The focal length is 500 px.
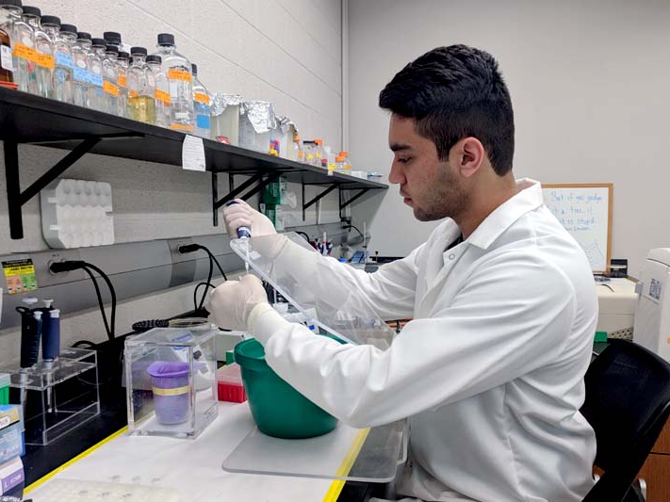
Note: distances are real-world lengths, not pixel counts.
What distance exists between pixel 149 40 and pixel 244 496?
130cm

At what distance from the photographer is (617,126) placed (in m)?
3.15

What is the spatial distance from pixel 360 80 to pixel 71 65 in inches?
113

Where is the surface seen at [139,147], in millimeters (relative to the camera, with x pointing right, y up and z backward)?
(-487, 259, -1237)

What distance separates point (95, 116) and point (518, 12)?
10.4ft

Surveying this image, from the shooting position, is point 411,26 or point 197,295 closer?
point 197,295

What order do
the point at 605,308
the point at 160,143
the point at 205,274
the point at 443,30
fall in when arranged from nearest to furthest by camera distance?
the point at 160,143
the point at 205,274
the point at 605,308
the point at 443,30

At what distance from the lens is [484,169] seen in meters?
1.05

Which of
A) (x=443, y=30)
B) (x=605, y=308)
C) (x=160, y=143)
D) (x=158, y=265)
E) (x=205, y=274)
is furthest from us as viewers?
(x=443, y=30)

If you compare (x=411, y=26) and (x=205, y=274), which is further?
(x=411, y=26)

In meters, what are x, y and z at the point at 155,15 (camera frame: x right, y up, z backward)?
(-0.55, 0.72, -1.51)

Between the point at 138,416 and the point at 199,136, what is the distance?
2.11 feet

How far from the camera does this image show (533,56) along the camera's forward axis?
3250mm

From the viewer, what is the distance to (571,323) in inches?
35.7

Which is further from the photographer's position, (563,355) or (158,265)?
(158,265)

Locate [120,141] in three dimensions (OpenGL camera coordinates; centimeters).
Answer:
(-49, 25, -113)

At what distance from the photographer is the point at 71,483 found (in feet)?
2.54

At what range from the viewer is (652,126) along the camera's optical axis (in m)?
3.10

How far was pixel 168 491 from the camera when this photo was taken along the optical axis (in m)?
0.76

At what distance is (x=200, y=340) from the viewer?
1061 mm

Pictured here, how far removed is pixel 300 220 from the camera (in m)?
2.70

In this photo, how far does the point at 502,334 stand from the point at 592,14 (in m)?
3.12

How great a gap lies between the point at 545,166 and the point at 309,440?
9.49ft
